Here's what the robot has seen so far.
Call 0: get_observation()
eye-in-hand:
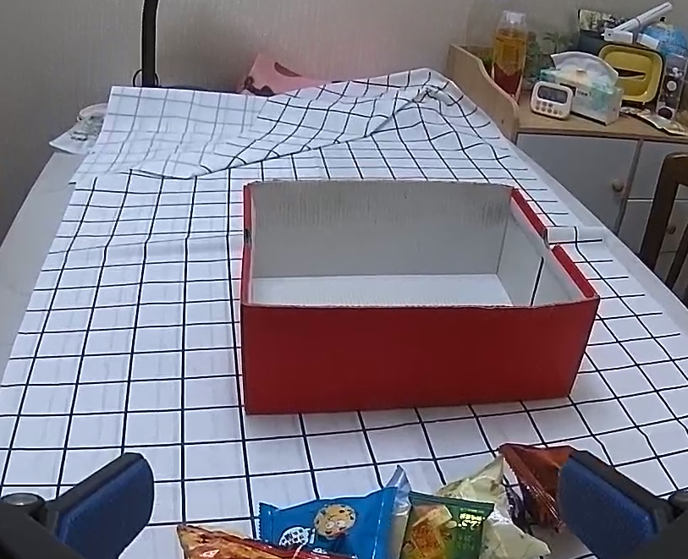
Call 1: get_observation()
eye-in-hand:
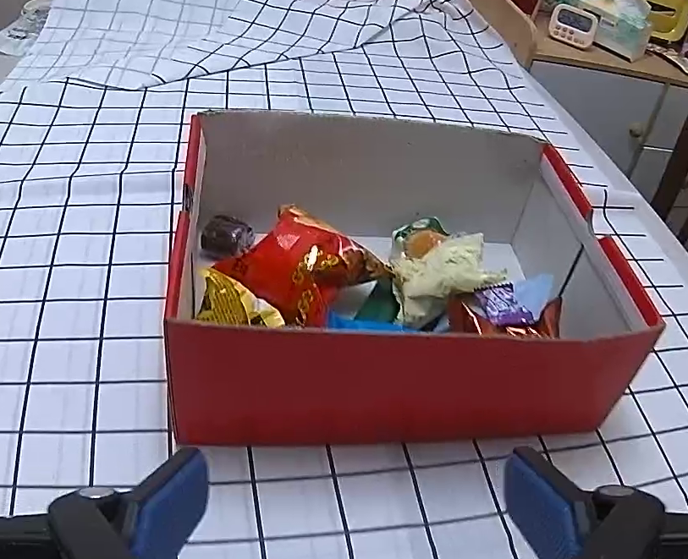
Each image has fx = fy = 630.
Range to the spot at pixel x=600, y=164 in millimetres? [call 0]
Approximately 1159 millimetres.
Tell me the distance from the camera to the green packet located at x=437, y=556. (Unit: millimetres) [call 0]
Around 353 millimetres.
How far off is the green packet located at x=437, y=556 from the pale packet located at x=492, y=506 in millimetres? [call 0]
The distance is about 47 millimetres.
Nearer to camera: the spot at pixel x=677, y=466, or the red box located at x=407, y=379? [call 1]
The red box located at x=407, y=379 is closer to the camera.
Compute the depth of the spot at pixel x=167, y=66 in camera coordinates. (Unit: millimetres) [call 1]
Roughly 715 millimetres from the viewpoint.
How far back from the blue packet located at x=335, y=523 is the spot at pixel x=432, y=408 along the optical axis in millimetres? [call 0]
Depth difference is 158 millimetres.
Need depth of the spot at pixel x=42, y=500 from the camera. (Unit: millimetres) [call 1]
Roughly 313 millimetres.
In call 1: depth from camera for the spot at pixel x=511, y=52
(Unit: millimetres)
Depth: 930 millimetres.
